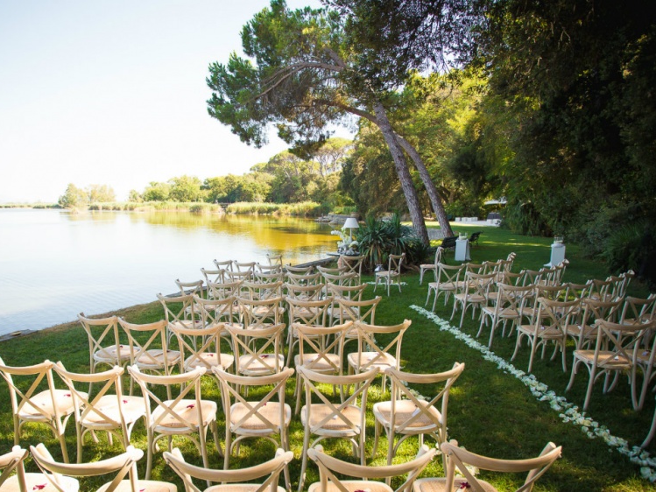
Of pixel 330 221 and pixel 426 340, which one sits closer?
pixel 426 340

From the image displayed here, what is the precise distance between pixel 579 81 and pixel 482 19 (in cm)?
236

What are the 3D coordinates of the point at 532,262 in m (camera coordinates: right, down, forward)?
(6.92, 0.56, 14.68)

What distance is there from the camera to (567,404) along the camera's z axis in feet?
14.7

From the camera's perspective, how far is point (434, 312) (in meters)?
8.32

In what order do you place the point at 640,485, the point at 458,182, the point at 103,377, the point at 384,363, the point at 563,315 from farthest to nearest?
the point at 458,182 → the point at 563,315 → the point at 384,363 → the point at 640,485 → the point at 103,377

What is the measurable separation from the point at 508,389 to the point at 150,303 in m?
7.37

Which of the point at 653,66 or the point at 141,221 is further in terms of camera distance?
the point at 141,221

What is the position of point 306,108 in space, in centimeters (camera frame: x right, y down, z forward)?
(-92, -540, 1599)

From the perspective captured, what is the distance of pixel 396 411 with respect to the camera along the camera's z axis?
335cm

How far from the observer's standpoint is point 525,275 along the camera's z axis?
295 inches

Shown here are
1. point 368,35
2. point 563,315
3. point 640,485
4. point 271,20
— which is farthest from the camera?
point 271,20

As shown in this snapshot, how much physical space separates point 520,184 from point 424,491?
47.8ft

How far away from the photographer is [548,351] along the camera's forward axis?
20.2ft

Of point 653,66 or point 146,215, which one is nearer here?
point 653,66

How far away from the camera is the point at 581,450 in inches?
145

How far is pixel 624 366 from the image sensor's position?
14.4ft

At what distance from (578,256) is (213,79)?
52.4ft

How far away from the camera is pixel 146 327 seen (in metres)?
3.49

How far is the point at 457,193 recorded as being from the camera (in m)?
37.3

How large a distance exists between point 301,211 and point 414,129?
2726 centimetres

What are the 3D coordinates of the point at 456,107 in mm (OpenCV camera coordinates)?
(7606, -8346, 25350)

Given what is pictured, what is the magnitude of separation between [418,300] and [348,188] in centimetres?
2502
